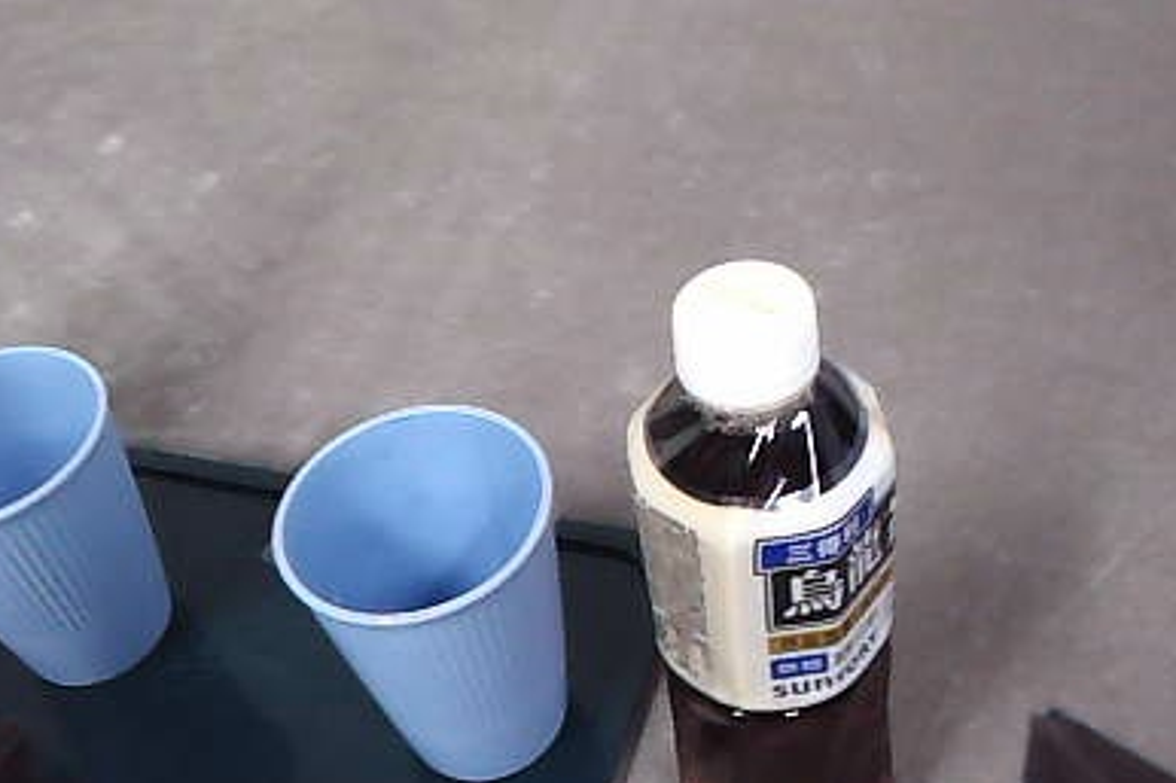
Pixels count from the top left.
the cap at (744,315) est. width:
3.1 centimetres.
proximity winner the bottle at (760,452) vs the tray at (239,757):
The bottle.
